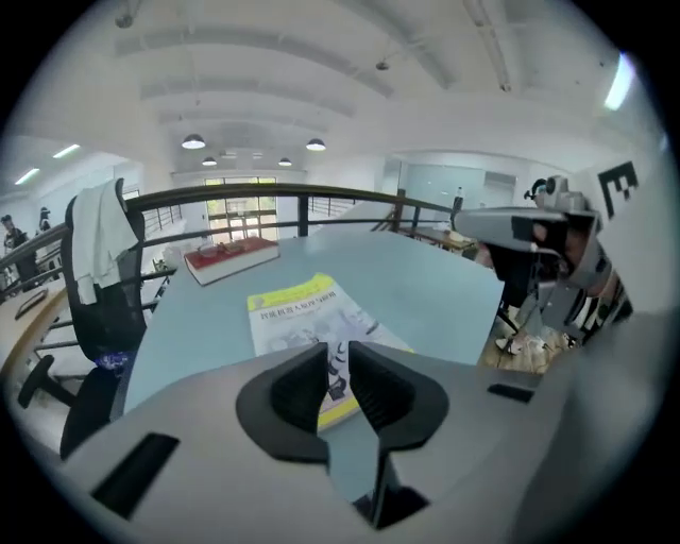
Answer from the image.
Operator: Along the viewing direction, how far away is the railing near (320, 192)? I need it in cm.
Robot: Roughly 94.2 centimetres from the viewpoint.
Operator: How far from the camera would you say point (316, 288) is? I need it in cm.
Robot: About 34.4 centimetres from the camera.
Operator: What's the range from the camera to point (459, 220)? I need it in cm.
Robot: Maybe 13.4 centimetres.
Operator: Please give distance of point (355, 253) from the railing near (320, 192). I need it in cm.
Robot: That's roughly 53.9 centimetres.
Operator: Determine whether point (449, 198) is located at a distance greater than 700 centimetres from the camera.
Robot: no
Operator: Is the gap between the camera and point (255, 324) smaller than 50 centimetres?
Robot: yes
